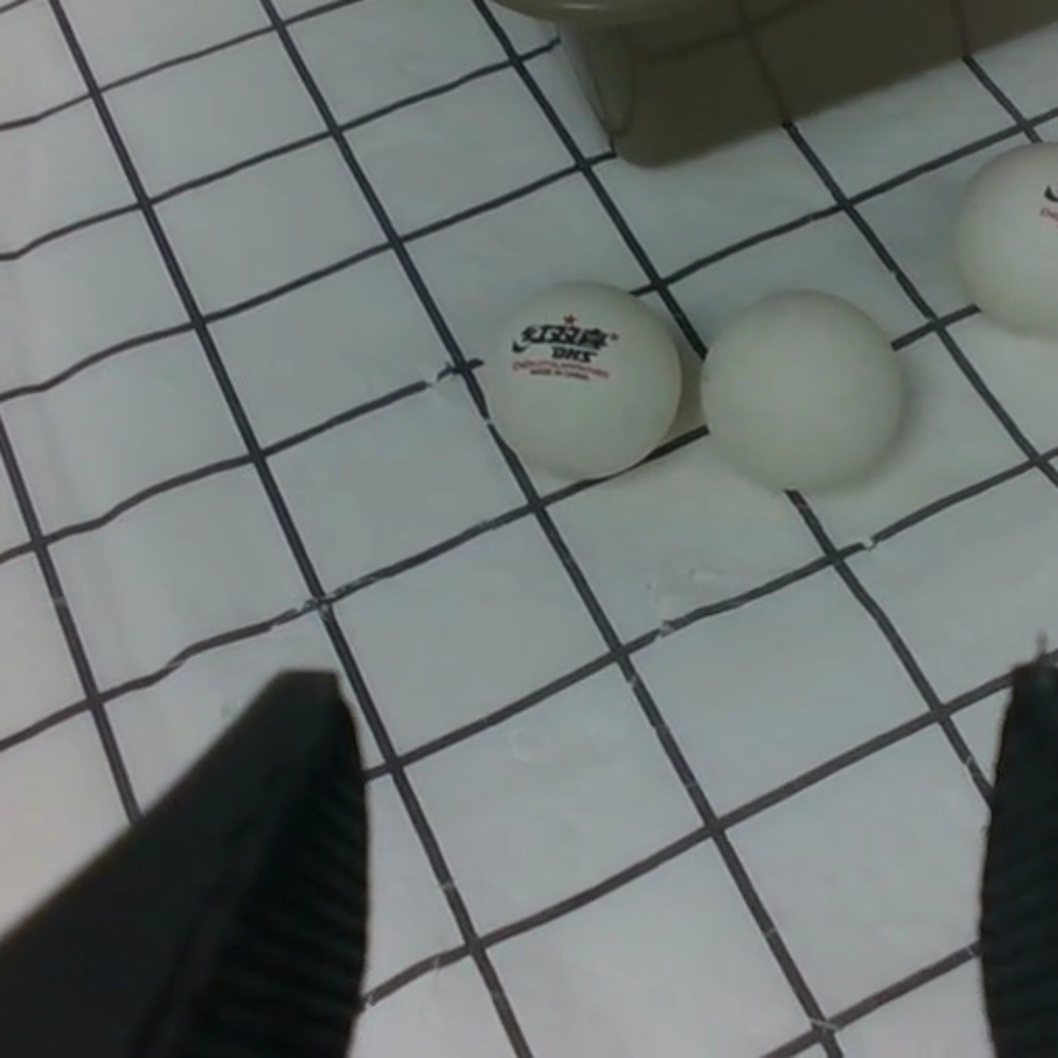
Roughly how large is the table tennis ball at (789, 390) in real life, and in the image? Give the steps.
True size ≈ 3.9 cm
Edge pixels: (703, 390), (903, 390)
Size in pixels = 903 - 703 = 200 px
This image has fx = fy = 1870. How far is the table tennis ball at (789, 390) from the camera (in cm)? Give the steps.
Distance from the camera = focal length * true size / size in pixels = 1870 * 3.9 / 200 = 36.5 cm
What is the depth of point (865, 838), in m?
0.338
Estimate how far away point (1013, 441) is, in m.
0.385
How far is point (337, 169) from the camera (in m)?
0.439
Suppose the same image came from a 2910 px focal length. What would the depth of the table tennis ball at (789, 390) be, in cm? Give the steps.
Distance from the camera = focal length * true size / size in pixels = 2910 * 3.9 / 200 = 56.7 cm
